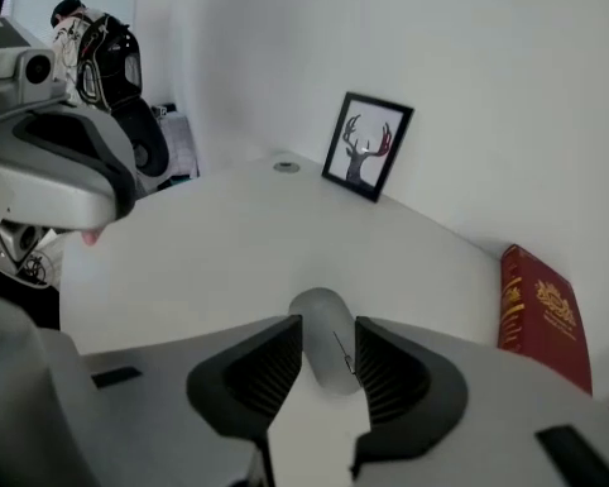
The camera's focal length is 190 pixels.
Query: Estimate the distance from the camera to the point at <334, 287>. [cm] A rough figure will do. Leave out the unit.
Result: 24
Query: For this image, determine the depth of the point at <252, 246>. [cm] A rough figure will do. Leave out the unit.
Result: 28
Query: From where this photo was taken, how far away is the point at <228, 246>, in cm? A rough figure will do. Leave out the unit.
Result: 28
Query: Distance of the point at <468, 257> from the lens, in cm? A rough figure will do. Leave out the unit.
Result: 28
Query: Which is closer to where the photo was taken from, the point at <463, 103> or the point at <210, 109>?
Result: point at <463, 103>
Query: please estimate depth for the point at <450, 313>
[cm] A rough figure will do. Leave out the unit.
Result: 21
Query: distance the point at <228, 246> and the point at <450, 313>
[cm] A rough figure will do. Leave out the unit.
Result: 33
